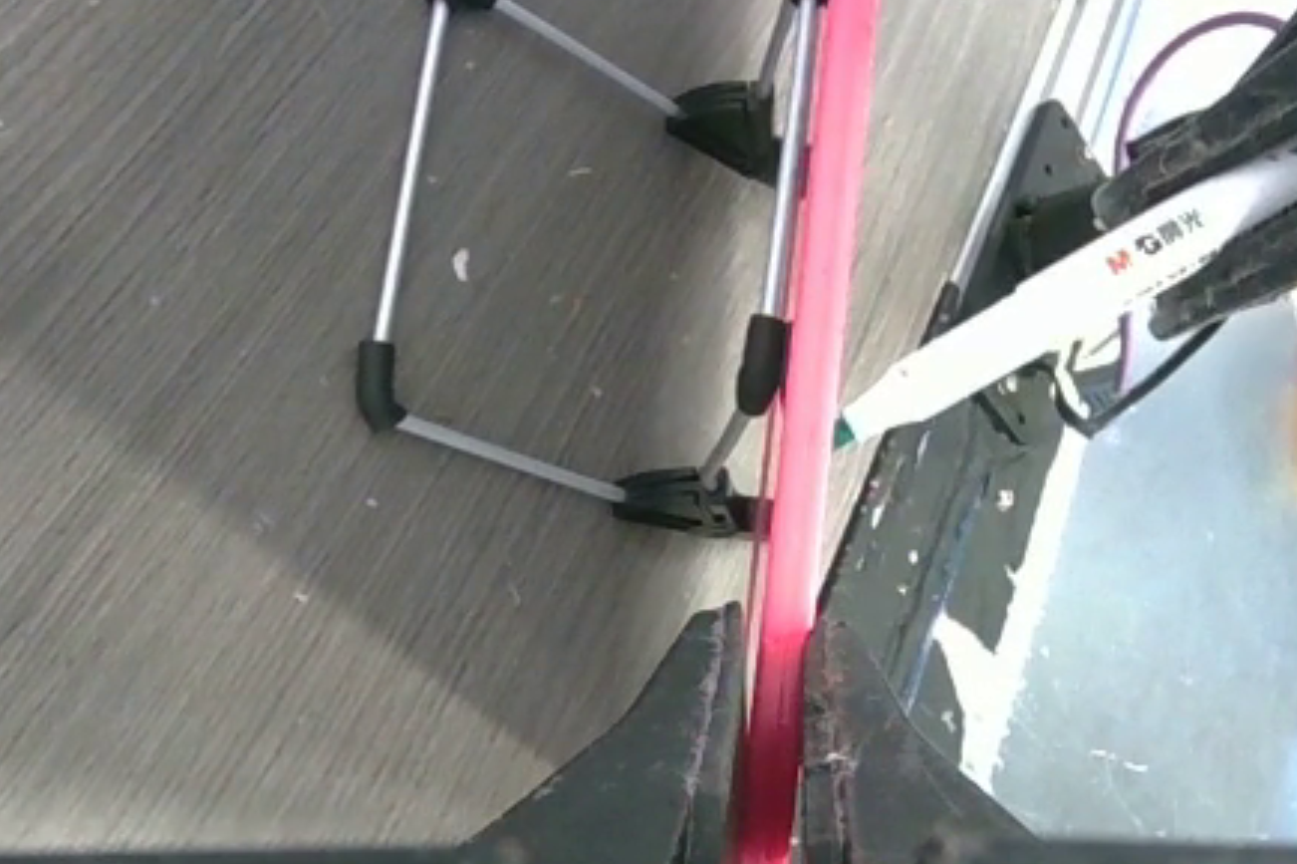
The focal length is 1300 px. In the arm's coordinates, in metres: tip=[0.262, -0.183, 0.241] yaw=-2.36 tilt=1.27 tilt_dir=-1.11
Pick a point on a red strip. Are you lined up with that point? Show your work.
Red strip: pixel (808, 470)
Where the gripper would land if lowered vertically: (70, 734)
Error right in the picture ~ -0.001 m
Error up in the picture ~ 0.018 m
Picture right, in the arm's axes = (cos(yaw), sin(yaw)) = (cos(-2.36), sin(-2.36)) = (-0.710, -0.704)
Picture up, in the arm's axes = (-sin(yaw), cos(yaw)) = (0.704, -0.710)
Move = error right * picture right + error up * picture up = -0.001 * (-0.710, -0.704) + 0.018 * (0.704, -0.710) = (0.013, -0.012) m
Target = tip + move = (0.262, -0.183) + (0.013, -0.012) = (0.275, -0.195) m
Length of the move = sqrt(0.013**2 + (-0.012)**2) = 0.018 m
Lined up (within 0.02 m)? 0.018 < 0.02, so yes
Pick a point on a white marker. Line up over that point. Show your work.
White marker: pixel (1161, 246)
Where the gripper would land if lowered vertically: (70, 734)
Error right in the picture ~ 0.041 m
Error up in the picture ~ 0.052 m
Picture right, in the arm's axes = (cos(yaw), sin(yaw)) = (cos(-2.36), sin(-2.36)) = (-0.710, -0.704)
Picture up, in the arm's axes = (-sin(yaw), cos(yaw)) = (0.704, -0.710)
Move = error right * picture right + error up * picture up = 0.041 * (-0.710, -0.704) + 0.052 * (0.704, -0.710) = (0.007, -0.066) m
Target = tip + move = (0.262, -0.183) + (0.007, -0.066) = (0.269, -0.249) m
Length of the move = sqrt(0.007**2 + (-0.066)**2) = 0.066 m
Lined up before moving (within 0.02 m)? 0.066 >= 0.02, so no
